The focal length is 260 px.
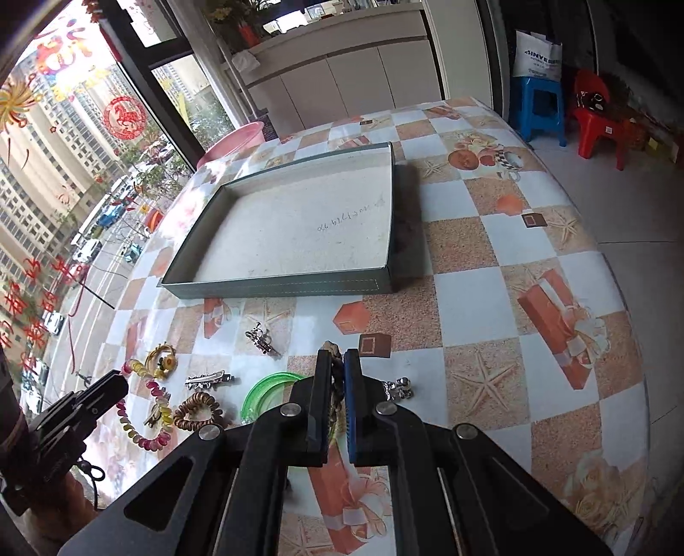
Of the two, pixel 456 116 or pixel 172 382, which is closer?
pixel 172 382

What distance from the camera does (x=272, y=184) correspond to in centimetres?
38.4

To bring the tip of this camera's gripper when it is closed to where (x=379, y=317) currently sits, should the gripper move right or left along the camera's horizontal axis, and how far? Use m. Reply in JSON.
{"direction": "right", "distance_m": 0.035}

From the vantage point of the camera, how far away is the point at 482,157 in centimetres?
27.4

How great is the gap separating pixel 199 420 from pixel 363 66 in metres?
1.607

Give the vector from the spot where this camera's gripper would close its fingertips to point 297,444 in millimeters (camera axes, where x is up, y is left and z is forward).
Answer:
(-8, 12, -63)

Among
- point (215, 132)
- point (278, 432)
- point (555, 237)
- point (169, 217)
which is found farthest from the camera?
point (215, 132)

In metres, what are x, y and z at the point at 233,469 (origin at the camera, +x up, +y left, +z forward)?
(-0.055, 0.031, 0.063)

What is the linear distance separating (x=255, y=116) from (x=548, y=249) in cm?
160.2

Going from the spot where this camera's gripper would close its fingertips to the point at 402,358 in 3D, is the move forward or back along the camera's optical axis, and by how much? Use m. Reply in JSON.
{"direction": "forward", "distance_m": 0.059}

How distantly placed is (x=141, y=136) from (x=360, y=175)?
3.993 ft

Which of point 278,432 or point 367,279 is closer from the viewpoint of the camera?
point 278,432

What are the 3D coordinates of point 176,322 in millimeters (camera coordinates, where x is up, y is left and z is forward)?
(-39, 207, 298)

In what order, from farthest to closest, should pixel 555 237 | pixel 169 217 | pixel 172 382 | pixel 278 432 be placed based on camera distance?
pixel 169 217 > pixel 172 382 > pixel 555 237 > pixel 278 432

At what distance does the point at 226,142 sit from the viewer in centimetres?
116.8

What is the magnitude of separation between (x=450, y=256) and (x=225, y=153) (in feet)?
4.627

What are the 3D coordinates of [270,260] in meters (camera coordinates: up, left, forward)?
(0.036, 0.073, 0.290)

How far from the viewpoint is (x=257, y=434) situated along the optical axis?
66 mm

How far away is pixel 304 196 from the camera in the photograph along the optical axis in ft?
1.112

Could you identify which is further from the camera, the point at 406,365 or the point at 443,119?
the point at 443,119

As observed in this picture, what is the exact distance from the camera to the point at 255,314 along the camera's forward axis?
0.259 metres

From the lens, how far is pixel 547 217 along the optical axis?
0.197 m

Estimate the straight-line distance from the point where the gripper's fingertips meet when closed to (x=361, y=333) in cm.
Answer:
8.3

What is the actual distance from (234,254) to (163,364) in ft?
0.545

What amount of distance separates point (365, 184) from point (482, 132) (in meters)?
0.219

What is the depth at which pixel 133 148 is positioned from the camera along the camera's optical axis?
2.711ft

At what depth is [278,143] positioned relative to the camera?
1.684 ft
